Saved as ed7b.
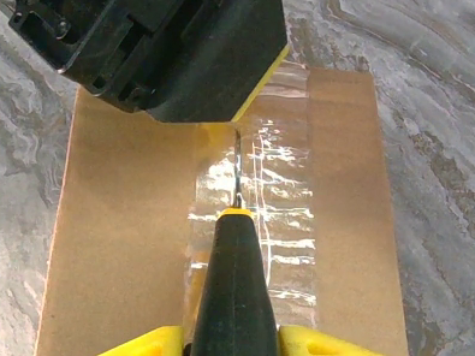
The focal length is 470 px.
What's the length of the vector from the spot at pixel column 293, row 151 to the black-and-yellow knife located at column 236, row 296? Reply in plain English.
Roughly 118 millimetres.
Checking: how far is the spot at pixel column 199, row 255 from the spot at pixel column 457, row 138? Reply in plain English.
About 335 millimetres apart.
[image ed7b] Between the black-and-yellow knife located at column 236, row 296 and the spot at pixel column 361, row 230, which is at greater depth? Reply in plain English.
I think the spot at pixel column 361, row 230.
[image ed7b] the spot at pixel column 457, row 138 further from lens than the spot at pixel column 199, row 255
Yes
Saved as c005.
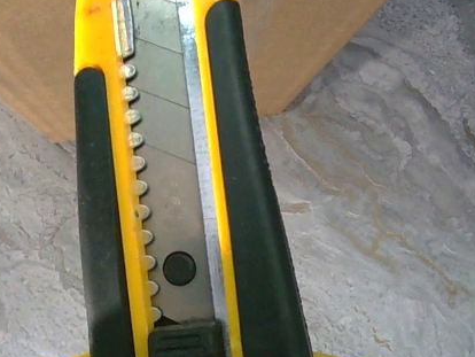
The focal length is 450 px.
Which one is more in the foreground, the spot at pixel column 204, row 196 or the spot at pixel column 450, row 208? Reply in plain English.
The spot at pixel column 204, row 196, it seems.
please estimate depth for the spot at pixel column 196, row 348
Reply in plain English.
Approximately 68 millimetres.
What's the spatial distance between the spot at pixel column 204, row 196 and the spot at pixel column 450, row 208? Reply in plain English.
225 millimetres
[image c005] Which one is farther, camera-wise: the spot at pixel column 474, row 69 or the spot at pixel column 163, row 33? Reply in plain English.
Probably the spot at pixel column 474, row 69.
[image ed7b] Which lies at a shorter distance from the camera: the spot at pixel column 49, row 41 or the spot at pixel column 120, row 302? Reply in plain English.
The spot at pixel column 49, row 41 is closer.
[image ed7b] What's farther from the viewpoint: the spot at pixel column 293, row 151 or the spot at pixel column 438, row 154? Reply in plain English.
The spot at pixel column 438, row 154.
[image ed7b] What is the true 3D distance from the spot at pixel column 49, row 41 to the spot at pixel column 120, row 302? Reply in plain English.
Straight line: 90 millimetres.
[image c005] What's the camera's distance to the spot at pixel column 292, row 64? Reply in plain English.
Depth: 187 millimetres.
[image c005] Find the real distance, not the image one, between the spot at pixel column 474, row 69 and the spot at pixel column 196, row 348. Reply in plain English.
The distance is about 264 millimetres.
